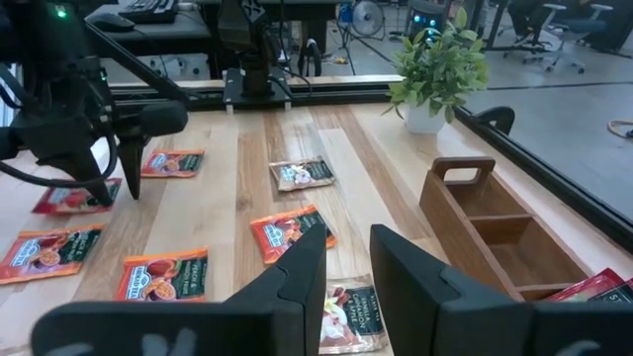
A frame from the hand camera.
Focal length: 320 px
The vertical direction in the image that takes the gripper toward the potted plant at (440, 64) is up.
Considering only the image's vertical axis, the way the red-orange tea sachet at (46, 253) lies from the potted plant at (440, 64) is down.
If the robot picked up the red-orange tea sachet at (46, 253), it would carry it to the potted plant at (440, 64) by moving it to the right in the frame.
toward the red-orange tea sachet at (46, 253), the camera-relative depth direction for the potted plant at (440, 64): closer
